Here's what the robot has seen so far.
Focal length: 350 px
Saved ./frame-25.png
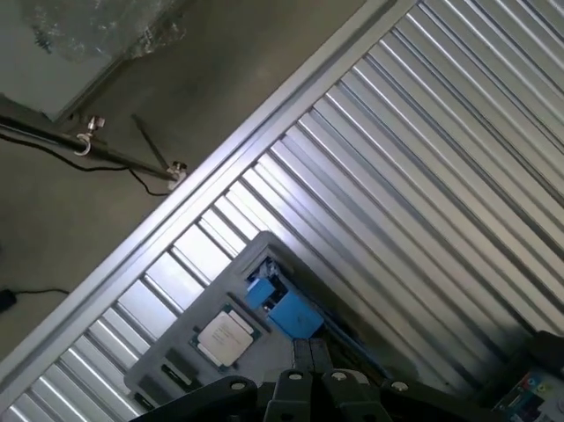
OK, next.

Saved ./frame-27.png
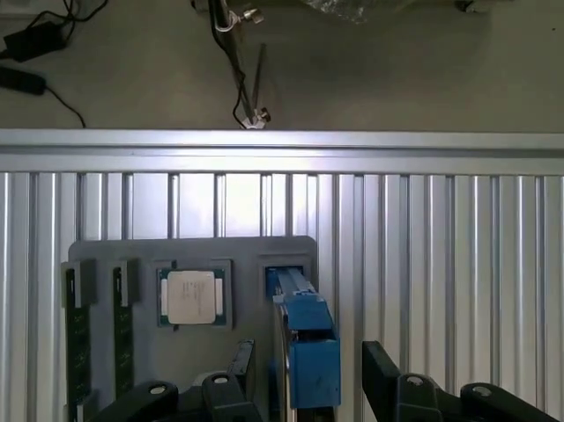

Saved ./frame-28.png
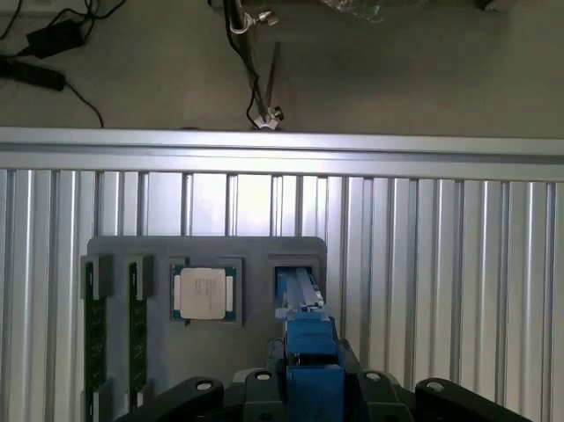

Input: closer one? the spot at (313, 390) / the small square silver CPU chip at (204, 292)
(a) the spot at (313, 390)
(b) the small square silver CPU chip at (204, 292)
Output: a
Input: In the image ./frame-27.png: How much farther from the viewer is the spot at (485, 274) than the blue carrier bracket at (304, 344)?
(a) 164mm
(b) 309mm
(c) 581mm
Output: a
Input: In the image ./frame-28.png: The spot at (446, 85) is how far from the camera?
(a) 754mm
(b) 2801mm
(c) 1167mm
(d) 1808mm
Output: c
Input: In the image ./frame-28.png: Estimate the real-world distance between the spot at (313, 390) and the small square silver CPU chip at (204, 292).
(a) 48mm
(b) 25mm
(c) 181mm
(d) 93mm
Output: c
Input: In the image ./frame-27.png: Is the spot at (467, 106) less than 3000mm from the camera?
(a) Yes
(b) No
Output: a
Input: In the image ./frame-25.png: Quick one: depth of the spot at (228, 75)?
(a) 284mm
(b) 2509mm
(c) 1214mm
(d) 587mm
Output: c
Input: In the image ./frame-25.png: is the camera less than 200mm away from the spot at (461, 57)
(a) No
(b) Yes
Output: a
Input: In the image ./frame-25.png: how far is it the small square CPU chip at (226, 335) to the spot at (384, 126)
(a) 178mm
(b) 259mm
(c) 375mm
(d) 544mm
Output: b
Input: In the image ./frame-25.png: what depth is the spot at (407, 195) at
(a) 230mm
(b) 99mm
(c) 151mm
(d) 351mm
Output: d
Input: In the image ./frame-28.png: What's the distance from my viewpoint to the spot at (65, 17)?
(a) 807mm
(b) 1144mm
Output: b
